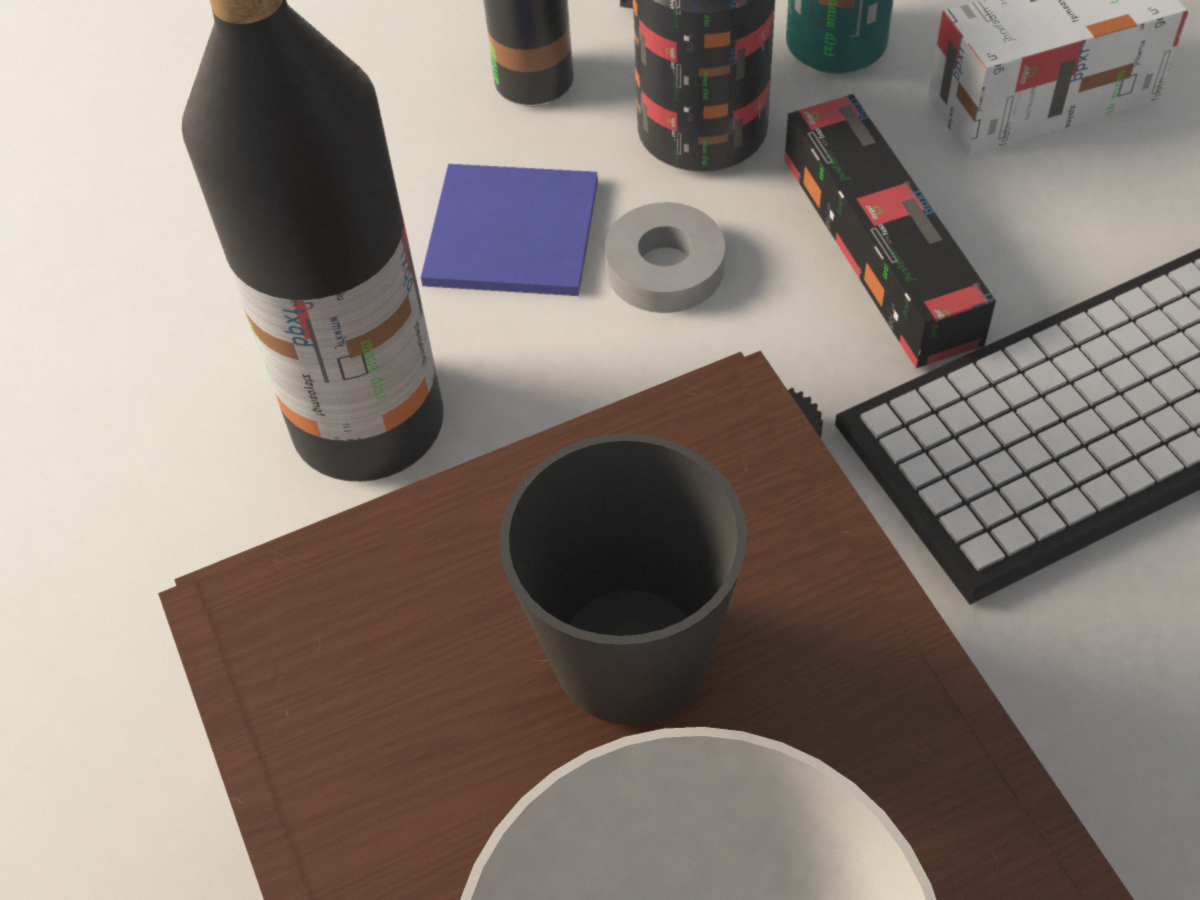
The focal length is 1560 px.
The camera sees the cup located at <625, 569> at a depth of 56.9 cm.
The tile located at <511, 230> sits 95.5 cm from the camera.
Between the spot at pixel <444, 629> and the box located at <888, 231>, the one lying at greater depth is the box located at <888, 231>.
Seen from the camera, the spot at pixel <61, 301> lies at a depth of 95.0 cm.
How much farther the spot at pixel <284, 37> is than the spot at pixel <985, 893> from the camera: 13.9 cm.
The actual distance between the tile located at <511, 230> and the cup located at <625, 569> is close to 43.0 cm.
